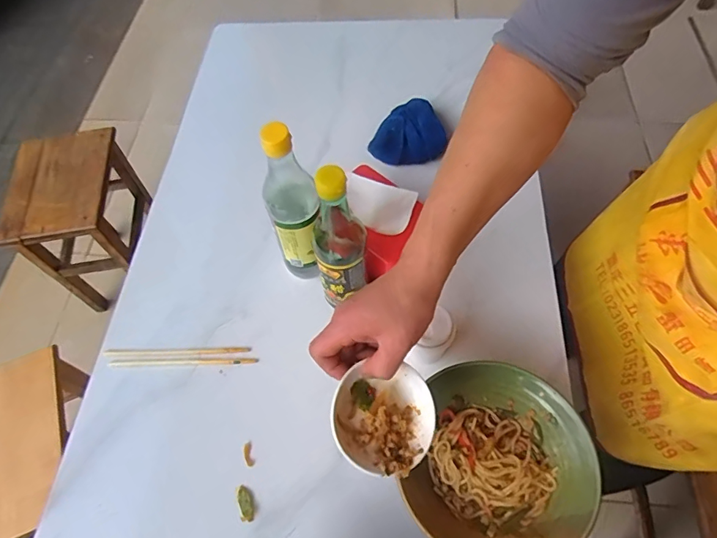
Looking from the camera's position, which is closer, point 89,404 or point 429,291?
point 429,291

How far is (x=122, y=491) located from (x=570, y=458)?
19.01 inches

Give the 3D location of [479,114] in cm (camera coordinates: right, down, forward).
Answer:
(10.3, -13.3, 40.9)

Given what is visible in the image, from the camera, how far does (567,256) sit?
80.5 cm

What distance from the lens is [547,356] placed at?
1.921 ft

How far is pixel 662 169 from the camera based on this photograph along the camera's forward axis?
1.934 feet

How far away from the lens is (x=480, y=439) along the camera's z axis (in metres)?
0.51

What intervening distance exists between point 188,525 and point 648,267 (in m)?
0.60

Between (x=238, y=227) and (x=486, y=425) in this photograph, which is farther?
(x=238, y=227)

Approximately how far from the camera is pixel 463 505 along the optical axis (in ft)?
1.58

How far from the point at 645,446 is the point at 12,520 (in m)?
0.96

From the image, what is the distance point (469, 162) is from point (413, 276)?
10.8 centimetres

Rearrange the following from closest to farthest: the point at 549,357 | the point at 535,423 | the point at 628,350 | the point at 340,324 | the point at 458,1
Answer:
1. the point at 340,324
2. the point at 535,423
3. the point at 549,357
4. the point at 628,350
5. the point at 458,1

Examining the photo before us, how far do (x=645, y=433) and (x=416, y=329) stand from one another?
1.354ft

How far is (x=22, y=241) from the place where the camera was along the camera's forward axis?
1.05m

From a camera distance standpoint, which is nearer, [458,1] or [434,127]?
[434,127]

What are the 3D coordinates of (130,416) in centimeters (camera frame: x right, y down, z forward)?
(-27.8, 17.9, 57.1)

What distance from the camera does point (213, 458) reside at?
545 millimetres

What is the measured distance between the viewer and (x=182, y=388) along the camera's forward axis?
1.927 ft

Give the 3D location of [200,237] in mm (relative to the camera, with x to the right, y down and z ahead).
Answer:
(-255, -51, 752)

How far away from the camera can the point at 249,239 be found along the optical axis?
2.433ft

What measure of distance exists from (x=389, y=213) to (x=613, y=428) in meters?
0.42

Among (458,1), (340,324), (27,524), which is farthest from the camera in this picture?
(458,1)
